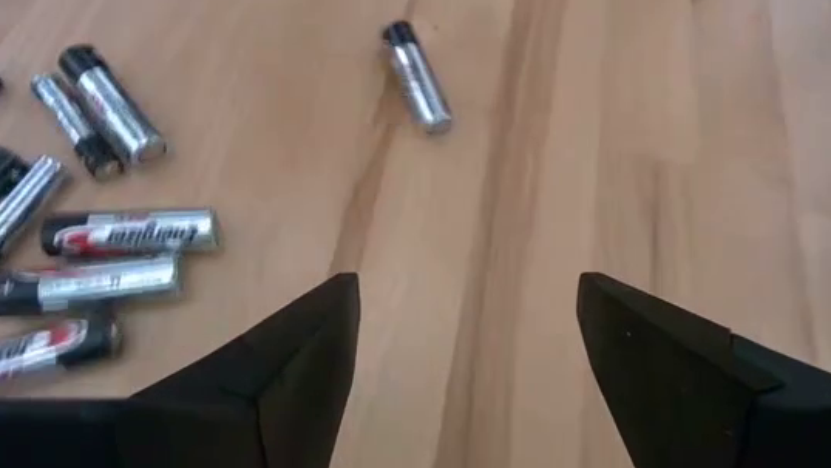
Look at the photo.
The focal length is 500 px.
The gripper should steer clear of the silver-and-black battery at pixel (x=411, y=65). Does that mean moving down or up in the image? down
Given that the small battery at pixel (x=74, y=288) won't move, must the silver-and-black battery at pixel (x=411, y=65) go left or right to reach it? left
in the picture, is the small battery at pixel (x=74, y=288) down or up relative to the silver-and-black battery at pixel (x=411, y=65)? down
If the gripper moves 20 cm straight forward, do its fingertips undershoot the position level with the silver-and-black battery at pixel (x=411, y=65)? Answer yes or no. No.
